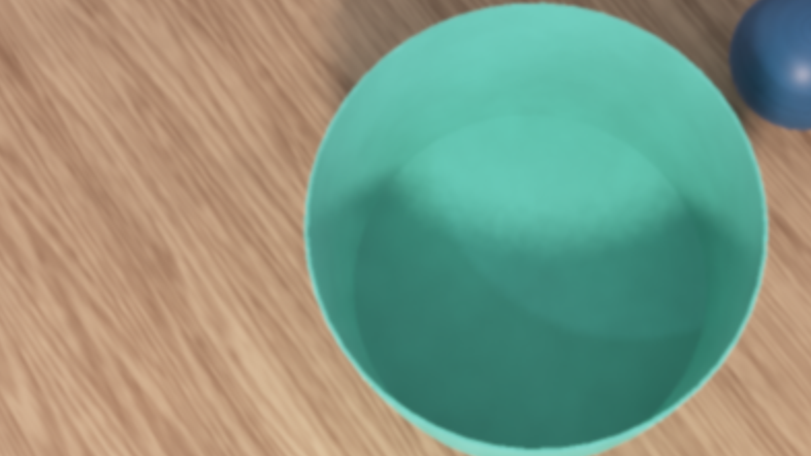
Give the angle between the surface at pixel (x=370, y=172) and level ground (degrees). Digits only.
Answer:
87
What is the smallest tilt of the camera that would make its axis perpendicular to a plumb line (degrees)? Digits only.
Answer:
75
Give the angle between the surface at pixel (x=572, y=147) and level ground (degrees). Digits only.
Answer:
0
